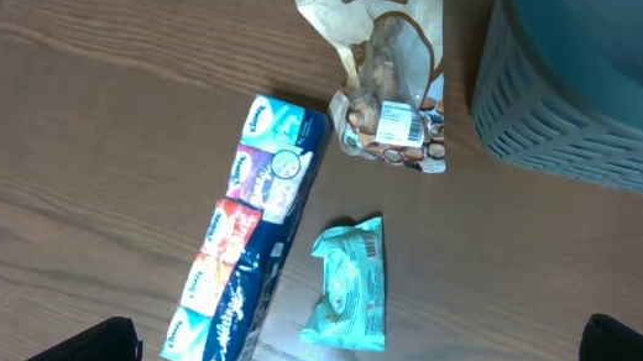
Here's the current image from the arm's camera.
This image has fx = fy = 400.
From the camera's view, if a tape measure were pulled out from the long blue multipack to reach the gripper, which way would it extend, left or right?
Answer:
right
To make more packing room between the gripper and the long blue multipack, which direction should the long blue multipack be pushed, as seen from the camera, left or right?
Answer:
left
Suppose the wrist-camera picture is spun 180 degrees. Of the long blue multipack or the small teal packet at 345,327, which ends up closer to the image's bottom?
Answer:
the long blue multipack
